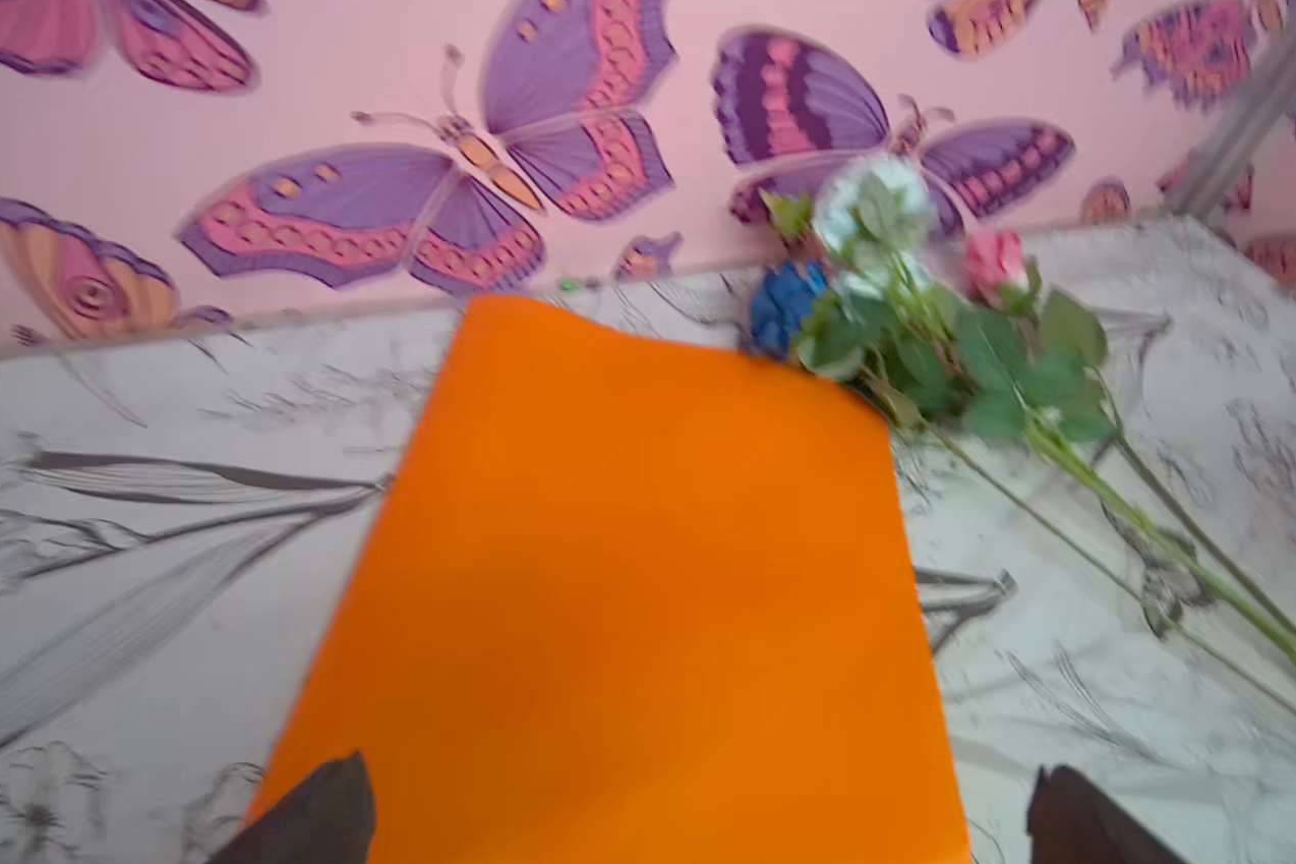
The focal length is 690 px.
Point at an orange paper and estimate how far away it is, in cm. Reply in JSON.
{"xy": [628, 685], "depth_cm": 31.1}
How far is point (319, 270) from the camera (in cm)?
45.2
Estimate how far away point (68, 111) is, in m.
0.350
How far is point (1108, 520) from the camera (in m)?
0.417
